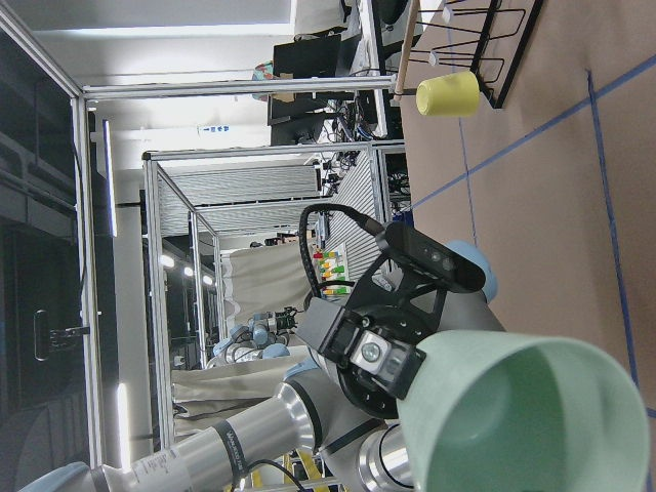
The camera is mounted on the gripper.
**What's the distance to pixel [78, 171] from the camera position in inches?**
50.6 inches.

**What's the distance to pixel [473, 86] from the camera position in inches?**
30.7 inches.

**What's the distance to pixel [155, 217] from the camera position in inches?**
74.3 inches.

**What's the distance to pixel [206, 407] from the camera position in inches?**
70.9 inches.

